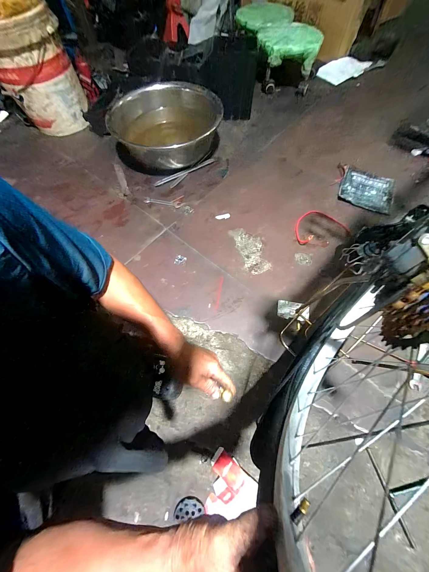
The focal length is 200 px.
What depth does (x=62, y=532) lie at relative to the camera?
0.781 ft

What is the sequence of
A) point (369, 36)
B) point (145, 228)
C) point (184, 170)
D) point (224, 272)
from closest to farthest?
point (224, 272) → point (145, 228) → point (184, 170) → point (369, 36)

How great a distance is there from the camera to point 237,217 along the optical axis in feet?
2.374

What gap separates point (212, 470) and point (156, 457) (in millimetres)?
144

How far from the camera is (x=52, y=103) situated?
31.91 inches

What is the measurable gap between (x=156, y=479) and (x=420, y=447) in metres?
0.616

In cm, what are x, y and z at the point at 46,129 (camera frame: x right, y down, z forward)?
(-77.4, -71.8, 92.8)

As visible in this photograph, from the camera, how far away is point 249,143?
0.893 meters

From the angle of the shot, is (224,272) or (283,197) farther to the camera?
(283,197)

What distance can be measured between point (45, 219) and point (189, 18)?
1.976 meters

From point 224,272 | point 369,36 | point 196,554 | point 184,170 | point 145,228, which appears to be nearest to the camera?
point 196,554

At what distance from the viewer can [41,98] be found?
0.803 meters

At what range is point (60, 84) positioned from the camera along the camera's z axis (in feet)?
2.678

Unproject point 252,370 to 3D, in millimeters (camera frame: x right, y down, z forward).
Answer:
(103, 226, 542)

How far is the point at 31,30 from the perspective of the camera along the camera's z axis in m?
0.694

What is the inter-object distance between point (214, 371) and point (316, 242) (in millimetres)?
540

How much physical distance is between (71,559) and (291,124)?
5.049 feet

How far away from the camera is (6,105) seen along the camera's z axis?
967 mm

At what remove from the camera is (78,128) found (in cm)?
93.9

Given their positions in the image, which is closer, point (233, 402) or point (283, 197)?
point (233, 402)

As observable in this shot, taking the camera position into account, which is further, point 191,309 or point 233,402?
point 191,309

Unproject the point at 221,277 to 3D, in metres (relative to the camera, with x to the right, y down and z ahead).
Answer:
(0.022, -0.027, 0.635)

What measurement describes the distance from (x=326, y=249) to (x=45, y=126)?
1.283 metres
